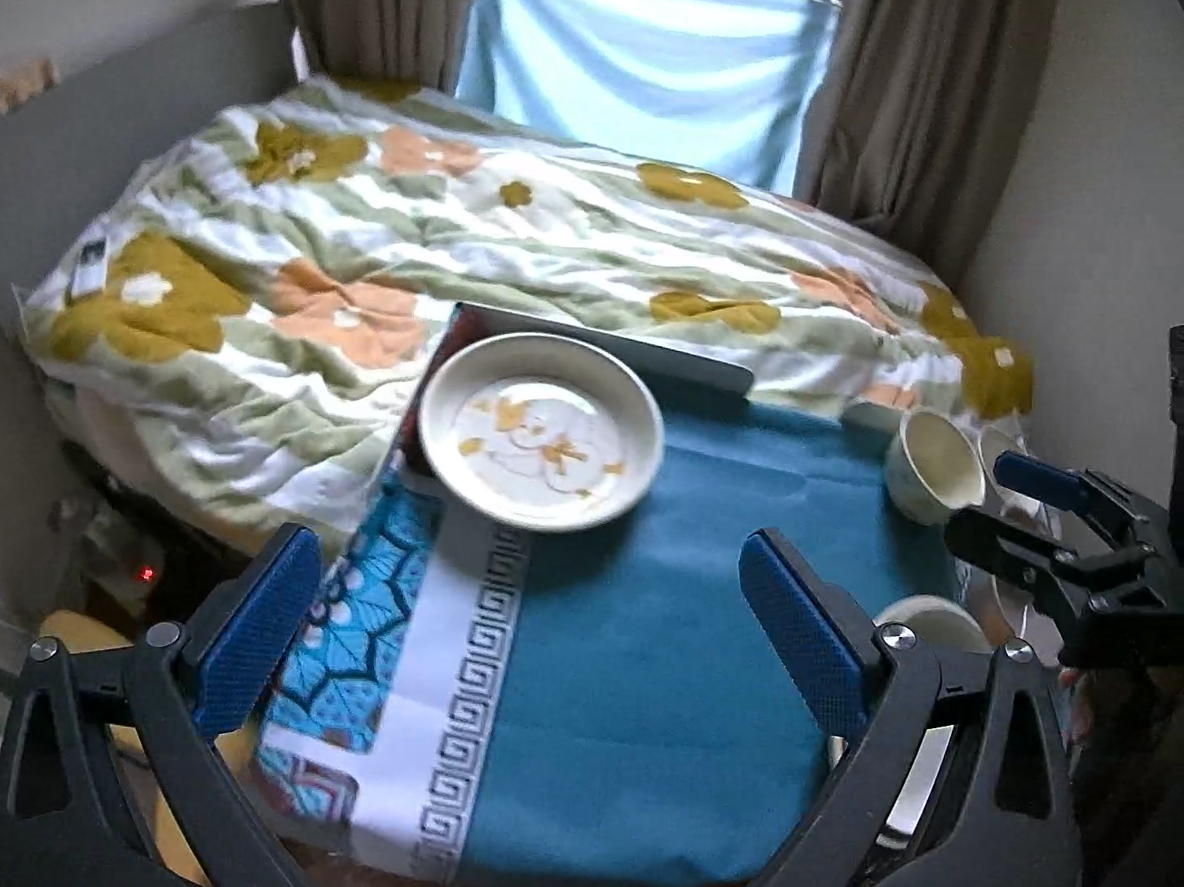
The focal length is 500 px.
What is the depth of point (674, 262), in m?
0.886
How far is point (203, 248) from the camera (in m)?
0.649
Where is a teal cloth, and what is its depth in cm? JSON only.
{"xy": [656, 750], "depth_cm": 23.6}
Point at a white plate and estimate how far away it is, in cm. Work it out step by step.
Position in the image: (534, 427)
Opposite edges: (423, 397), (658, 467)
Size in pixels = √((658 − 423)² + (467 − 397)²) = 245 px
Real size ≈ 17.5 cm
Distance from the camera = focal length × real size / size in pixels = 500 × 17.5 / 245 = 35.7 cm
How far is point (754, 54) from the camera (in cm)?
110.7
